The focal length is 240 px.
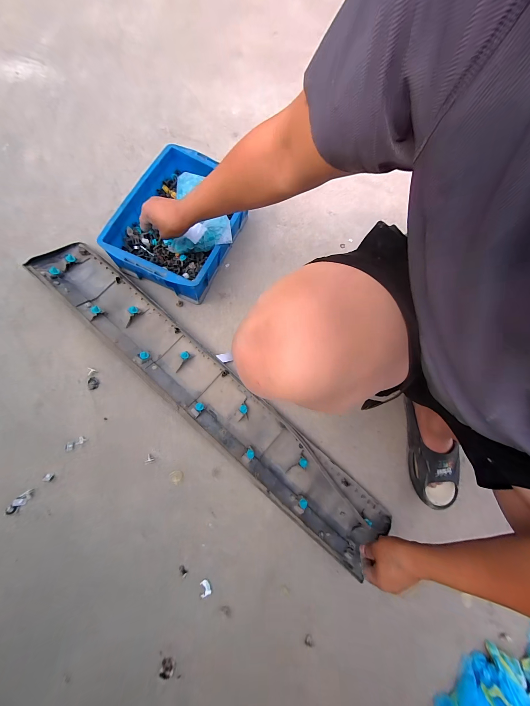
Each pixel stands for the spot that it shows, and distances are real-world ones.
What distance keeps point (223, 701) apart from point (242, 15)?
2021 mm

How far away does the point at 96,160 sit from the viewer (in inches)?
26.38

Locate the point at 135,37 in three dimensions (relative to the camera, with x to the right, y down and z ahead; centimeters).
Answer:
(-41.9, -102.6, 79.2)

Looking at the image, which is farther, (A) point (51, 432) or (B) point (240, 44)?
(B) point (240, 44)

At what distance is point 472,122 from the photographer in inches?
5.42

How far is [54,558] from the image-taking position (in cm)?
50.1

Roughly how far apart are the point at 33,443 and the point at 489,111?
2.556ft

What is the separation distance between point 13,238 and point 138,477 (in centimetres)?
63.7

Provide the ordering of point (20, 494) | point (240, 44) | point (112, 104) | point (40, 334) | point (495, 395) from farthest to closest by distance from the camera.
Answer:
point (240, 44), point (112, 104), point (40, 334), point (20, 494), point (495, 395)

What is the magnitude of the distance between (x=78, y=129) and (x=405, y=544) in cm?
123.5

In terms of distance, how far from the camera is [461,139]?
0.14m

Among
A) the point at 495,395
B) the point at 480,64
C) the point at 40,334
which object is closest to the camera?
the point at 480,64

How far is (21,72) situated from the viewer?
68.8cm

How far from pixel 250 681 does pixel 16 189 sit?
1.30 meters

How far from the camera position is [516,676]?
1.664ft

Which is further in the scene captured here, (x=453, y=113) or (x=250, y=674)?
(x=250, y=674)

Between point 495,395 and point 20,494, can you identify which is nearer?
point 495,395

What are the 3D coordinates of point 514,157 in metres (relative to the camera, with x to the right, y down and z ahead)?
(0.135, -0.106, 0.133)

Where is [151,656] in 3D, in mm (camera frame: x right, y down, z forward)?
(-222, 596, 478)

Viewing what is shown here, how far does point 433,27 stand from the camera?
0.13 meters

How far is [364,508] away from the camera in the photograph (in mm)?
572

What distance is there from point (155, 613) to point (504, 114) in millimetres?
837

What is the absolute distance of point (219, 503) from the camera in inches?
21.15
